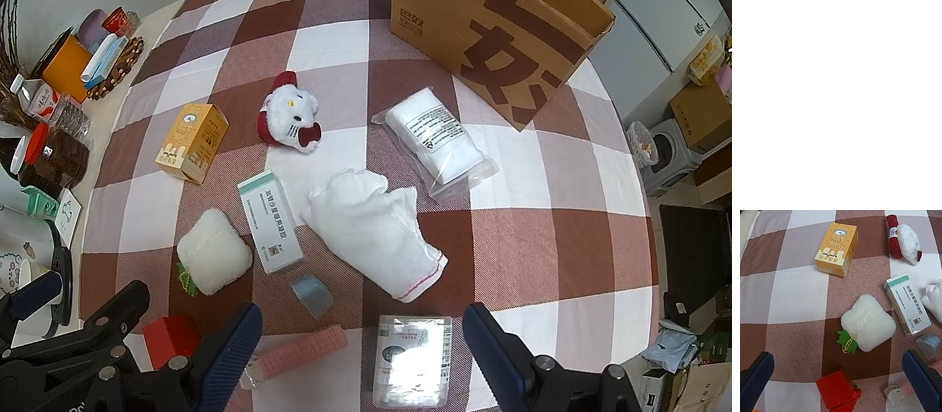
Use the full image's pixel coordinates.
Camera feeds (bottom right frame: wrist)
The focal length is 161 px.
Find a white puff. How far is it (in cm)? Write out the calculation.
Pixel: (867, 323)
Endpoints: (852, 306), (883, 342)
Apparent size = √((883 − 852)² + (342 − 306)²) = 48 px
True size ≈ 6.8 cm
Distance from the camera = focal length × true size / apparent size = 161 × 6.8 / 48 = 22.8 cm
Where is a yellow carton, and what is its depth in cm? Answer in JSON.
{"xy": [836, 248], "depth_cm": 23.6}
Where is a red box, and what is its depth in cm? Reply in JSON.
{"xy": [838, 391], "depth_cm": 18.3}
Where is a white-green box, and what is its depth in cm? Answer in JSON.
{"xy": [905, 303], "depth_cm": 22.1}
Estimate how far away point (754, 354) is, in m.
0.258
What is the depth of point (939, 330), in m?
0.234
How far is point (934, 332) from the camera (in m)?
0.235
